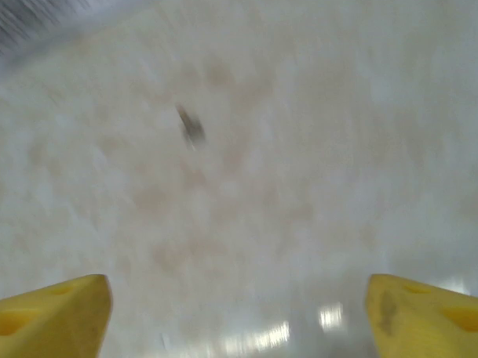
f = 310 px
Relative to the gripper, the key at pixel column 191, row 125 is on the left.
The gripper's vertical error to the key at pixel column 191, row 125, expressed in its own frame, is 0.03 m down.
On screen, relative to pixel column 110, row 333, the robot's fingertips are higher.
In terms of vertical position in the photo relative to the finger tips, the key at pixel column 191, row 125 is further up.
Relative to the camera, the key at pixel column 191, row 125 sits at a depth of 0.35 m.
